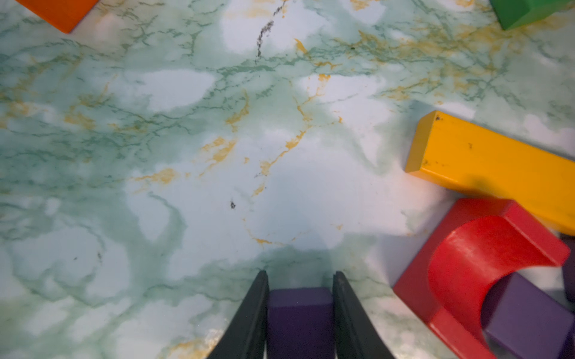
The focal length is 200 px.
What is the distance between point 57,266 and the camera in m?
0.100

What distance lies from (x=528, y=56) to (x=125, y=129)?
0.233 meters

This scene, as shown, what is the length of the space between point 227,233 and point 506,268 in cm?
12.8

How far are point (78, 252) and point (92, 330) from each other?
0.035 meters

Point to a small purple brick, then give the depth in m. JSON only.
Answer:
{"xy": [300, 320], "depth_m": 0.083}

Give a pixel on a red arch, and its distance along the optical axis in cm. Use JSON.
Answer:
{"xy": [466, 249], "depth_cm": 9.2}

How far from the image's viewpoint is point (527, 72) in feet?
0.384

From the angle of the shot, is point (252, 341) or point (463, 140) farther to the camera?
point (463, 140)

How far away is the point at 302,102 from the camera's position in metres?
0.112

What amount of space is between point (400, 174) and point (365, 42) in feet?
0.241

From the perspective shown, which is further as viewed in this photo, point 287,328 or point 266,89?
point 266,89

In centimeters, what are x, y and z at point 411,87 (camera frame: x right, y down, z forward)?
(6.4, -4.3, 11.4)

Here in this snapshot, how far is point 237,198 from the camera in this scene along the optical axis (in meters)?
0.106

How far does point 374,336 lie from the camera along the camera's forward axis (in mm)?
61

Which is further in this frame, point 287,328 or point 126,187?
point 126,187

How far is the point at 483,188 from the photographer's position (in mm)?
95

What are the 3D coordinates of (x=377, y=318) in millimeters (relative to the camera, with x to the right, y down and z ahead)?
(40, 70, 101)

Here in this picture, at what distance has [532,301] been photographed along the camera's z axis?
3.49 inches

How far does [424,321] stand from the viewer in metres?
0.076
